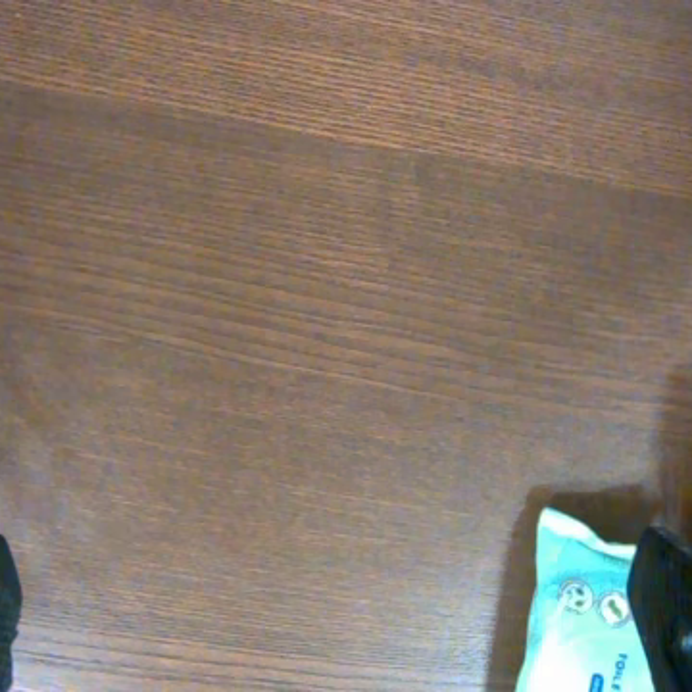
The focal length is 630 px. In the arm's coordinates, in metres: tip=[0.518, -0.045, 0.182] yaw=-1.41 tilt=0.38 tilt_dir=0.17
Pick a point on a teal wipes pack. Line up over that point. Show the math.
Teal wipes pack: pixel (585, 656)
Spot straight below the gripper: (327, 387)
Error right in the picture: about 0.110 m
Error up in the picture: about -0.109 m
Picture right, in the arm's axes = (cos(yaw), sin(yaw)) = (cos(-1.41), sin(-1.41)) = (0.160, -0.987)
Picture up, in the arm's axes = (-sin(yaw), cos(yaw)) = (0.987, 0.160)
Move = error right * picture right + error up * picture up = 0.110 * (0.160, -0.987) + (-0.109) * (0.987, 0.160) = (-0.090, -0.126) m
Target = tip + move = (0.518, -0.045) + (-0.090, -0.126) = (0.428, -0.171) m
Distance to move = sqrt((-0.090)^2 + (-0.126)^2) = 0.155 m
Lined up to begin with (within 0.02 m)? 0.155 >= 0.02, so no
